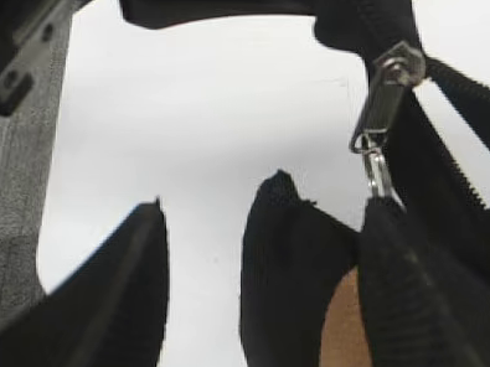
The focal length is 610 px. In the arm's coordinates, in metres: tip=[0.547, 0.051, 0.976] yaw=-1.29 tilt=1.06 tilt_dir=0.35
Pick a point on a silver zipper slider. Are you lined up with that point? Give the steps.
Silver zipper slider: at (401, 66)
Where the gripper would land, going straight down: (290, 341)
Gap right in the image ≈ 0.030 m
Gap up in the image ≈ 0.027 m
Image right, in the arm's axes = (cos(yaw), sin(yaw)) = (cos(-1.29), sin(-1.29)) = (0.277, -0.961)
Image up, in the arm's axes = (-sin(yaw), cos(yaw)) = (0.961, 0.277)
Move = gap right · image right + gap up · image up = 0.030 · (0.277, -0.961) + 0.027 · (0.961, 0.277) = (0.034, -0.021) m
Target = tip + move = (0.547, 0.051) + (0.034, -0.021) = (0.581, 0.030) m
Distance to move = √(0.034² + (-0.021)²) = 0.040 m
Lined up (within 0.02 m)? 0.040 ≥ 0.02, so no
